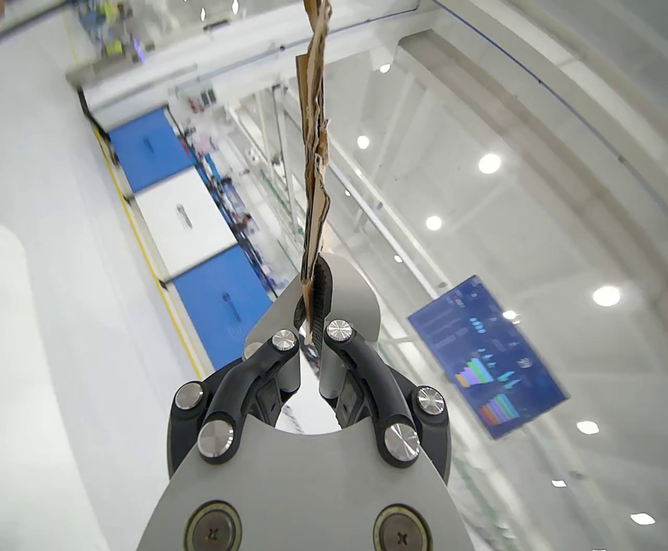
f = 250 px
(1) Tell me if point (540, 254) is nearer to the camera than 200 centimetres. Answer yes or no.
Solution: No.
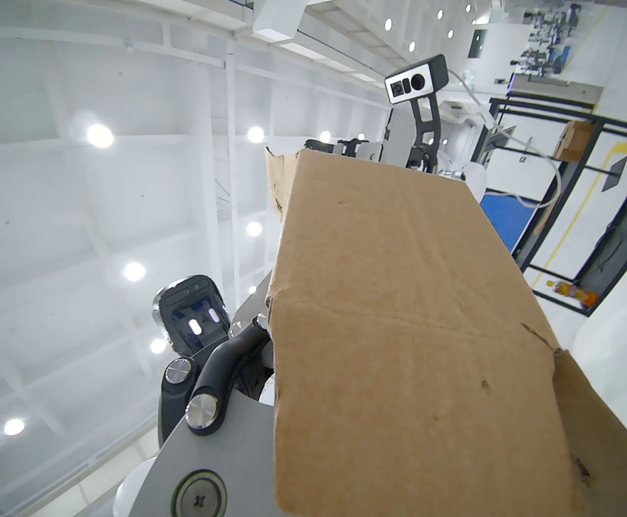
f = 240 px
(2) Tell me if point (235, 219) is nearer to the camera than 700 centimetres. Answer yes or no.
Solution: Yes.
